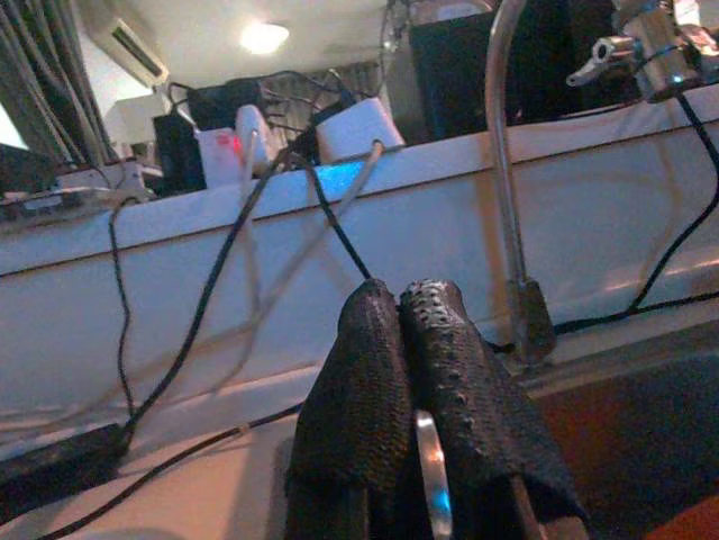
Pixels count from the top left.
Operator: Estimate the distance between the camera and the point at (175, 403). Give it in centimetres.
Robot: 45.7
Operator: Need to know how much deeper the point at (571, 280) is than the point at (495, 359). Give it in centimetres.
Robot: 42.7
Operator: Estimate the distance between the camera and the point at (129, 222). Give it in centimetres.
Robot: 41.0
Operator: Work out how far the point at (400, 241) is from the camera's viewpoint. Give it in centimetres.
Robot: 45.5
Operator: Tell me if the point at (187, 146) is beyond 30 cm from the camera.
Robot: Yep.
